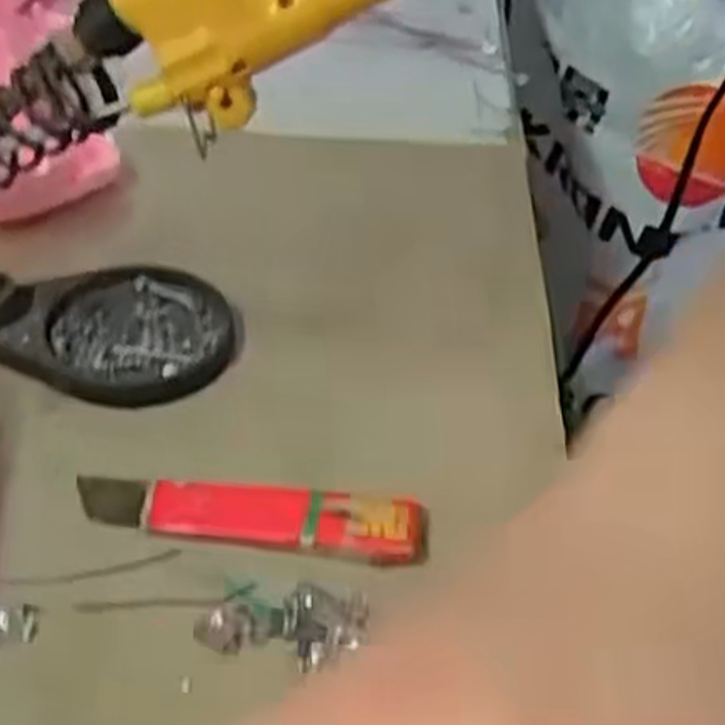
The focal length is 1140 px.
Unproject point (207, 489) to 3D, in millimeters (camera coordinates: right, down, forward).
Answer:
(-48, 40, 358)

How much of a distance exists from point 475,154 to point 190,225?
0.134 m

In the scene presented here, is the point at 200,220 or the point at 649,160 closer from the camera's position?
the point at 200,220

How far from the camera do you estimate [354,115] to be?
540 mm

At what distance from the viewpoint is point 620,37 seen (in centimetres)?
75.9

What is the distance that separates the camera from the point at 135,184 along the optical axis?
49.2 centimetres

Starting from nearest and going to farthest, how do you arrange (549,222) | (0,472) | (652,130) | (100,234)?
1. (0,472)
2. (100,234)
3. (652,130)
4. (549,222)

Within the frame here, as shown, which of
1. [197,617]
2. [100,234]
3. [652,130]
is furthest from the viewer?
[652,130]

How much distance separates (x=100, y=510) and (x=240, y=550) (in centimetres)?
4.7

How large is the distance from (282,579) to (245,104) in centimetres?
14.1

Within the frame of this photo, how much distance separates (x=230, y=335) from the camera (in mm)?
411

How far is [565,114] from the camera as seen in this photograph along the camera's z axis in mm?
782

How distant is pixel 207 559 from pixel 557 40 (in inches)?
20.98

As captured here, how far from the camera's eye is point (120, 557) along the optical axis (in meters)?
0.345

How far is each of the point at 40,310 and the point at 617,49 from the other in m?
0.498

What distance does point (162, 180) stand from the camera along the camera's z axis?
49.8 centimetres

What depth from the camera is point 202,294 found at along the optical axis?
43.3cm

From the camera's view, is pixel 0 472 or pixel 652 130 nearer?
pixel 0 472

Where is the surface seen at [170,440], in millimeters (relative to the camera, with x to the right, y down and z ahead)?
(-64, 26, 387)

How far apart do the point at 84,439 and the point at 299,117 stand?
8.52 inches

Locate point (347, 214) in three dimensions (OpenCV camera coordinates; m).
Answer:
(-0.006, -0.066, 0.509)

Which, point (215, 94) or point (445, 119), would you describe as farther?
point (445, 119)

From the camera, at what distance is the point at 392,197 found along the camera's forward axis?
51.7cm
